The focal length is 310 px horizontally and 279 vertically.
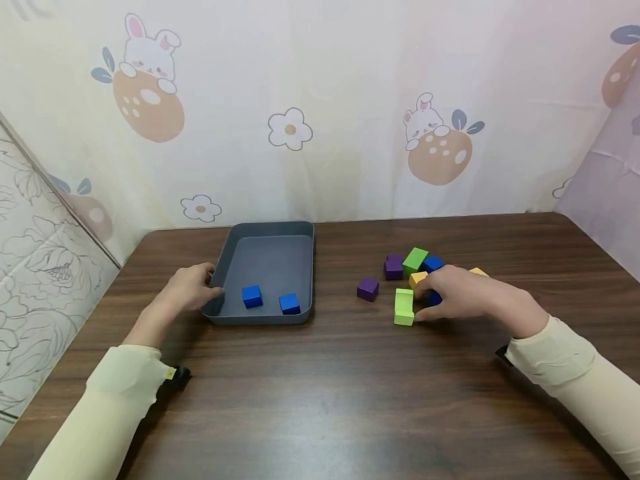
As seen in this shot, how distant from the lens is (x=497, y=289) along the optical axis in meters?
0.40

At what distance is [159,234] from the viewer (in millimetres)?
746

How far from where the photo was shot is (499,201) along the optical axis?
712mm

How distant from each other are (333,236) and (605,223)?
0.55m

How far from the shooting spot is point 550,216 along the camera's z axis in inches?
28.39

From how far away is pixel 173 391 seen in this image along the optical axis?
44.6cm

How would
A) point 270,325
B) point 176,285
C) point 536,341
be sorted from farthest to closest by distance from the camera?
point 270,325
point 176,285
point 536,341

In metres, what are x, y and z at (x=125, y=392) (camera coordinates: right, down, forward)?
(-0.227, 0.197, 0.364)

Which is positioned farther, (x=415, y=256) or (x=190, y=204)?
(x=190, y=204)

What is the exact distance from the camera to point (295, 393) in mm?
435

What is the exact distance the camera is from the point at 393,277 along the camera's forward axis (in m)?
0.58

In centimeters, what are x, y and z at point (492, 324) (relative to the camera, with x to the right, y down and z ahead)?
(28.4, 15.5, 51.0)

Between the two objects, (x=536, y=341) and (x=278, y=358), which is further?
(x=278, y=358)

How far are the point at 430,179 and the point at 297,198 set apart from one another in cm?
29.4

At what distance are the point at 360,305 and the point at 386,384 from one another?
0.493ft

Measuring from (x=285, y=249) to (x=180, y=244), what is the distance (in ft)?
0.83

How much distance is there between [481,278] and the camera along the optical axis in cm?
41.8

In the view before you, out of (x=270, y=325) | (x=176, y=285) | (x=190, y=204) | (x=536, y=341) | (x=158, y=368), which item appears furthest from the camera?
(x=190, y=204)

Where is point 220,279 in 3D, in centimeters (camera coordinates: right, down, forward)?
(-19.7, 8.6, 61.7)

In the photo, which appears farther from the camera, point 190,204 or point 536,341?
point 190,204

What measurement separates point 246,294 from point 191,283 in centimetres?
9.8

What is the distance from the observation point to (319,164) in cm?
64.3

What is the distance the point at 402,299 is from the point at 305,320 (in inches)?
6.77
